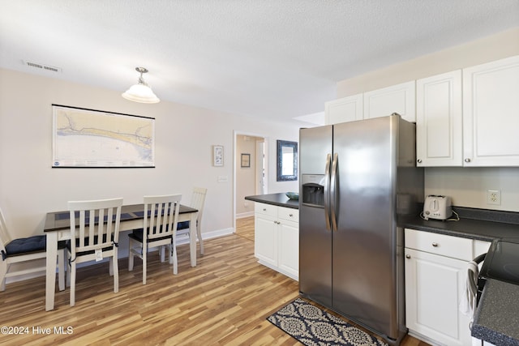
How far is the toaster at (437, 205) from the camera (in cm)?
193.0
